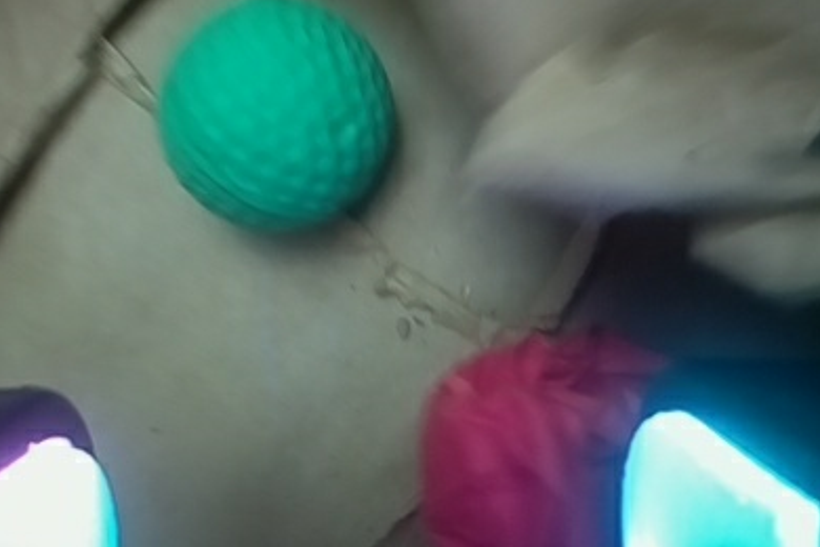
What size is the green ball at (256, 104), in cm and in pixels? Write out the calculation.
Actual size ~ 3.9 cm
Endpoints: (173, 63), (384, 169)
Size in pixels = sqrt((384 - 173)**2 + (169 - 63)**2) = 236 px
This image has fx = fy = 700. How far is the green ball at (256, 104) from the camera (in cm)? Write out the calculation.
Depth = focal length * actual size / size in pixels = 700 * 3.9 / 236 = 11.6 cm
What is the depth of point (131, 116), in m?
0.148
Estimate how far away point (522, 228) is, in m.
0.132
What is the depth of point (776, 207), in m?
0.118
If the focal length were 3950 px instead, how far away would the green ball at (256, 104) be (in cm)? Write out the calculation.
Depth = focal length * actual size / size in pixels = 3950 * 3.9 / 236 = 65.3 cm
